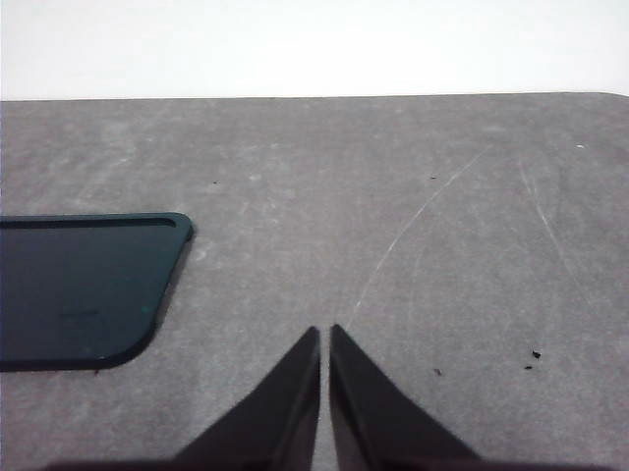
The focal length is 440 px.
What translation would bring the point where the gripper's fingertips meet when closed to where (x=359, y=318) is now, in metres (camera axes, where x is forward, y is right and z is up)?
(0.164, 0.023, -0.025)

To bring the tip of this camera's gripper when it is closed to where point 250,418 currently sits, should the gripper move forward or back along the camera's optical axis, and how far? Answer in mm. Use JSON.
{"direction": "back", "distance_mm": 46}

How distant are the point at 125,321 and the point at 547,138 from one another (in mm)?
499

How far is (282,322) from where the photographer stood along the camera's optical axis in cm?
28.4

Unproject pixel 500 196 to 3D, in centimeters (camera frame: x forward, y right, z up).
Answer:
(41.9, 16.8, 3.5)

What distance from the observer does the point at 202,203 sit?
41.0cm

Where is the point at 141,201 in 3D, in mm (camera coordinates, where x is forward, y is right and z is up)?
(414, -169, 30)

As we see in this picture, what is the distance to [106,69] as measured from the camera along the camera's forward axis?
640 millimetres

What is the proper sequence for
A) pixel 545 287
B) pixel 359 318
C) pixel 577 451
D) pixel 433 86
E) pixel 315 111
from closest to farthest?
pixel 577 451 → pixel 359 318 → pixel 545 287 → pixel 315 111 → pixel 433 86

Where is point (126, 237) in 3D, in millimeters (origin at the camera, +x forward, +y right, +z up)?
(359, -158, -3)

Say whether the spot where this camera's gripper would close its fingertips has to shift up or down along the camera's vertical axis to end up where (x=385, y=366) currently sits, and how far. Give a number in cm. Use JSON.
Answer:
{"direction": "down", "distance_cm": 4.7}

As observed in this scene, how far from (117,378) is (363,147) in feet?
1.184

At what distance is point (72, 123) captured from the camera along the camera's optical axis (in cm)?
58.2

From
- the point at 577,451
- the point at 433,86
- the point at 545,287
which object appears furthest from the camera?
the point at 433,86

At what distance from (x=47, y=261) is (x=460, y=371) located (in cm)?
30.2

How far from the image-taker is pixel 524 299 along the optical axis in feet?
0.988

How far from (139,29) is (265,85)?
185 millimetres

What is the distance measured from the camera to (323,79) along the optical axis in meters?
0.660

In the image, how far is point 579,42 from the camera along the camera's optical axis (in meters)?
0.643

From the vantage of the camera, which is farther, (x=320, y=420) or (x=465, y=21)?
(x=465, y=21)

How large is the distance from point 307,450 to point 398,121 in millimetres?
539

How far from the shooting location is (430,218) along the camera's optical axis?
0.387 meters

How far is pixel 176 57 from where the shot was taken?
63.5 cm

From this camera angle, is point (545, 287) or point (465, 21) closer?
point (545, 287)

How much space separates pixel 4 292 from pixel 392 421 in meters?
0.325

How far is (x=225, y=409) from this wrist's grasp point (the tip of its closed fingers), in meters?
0.136

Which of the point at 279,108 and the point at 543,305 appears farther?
the point at 279,108
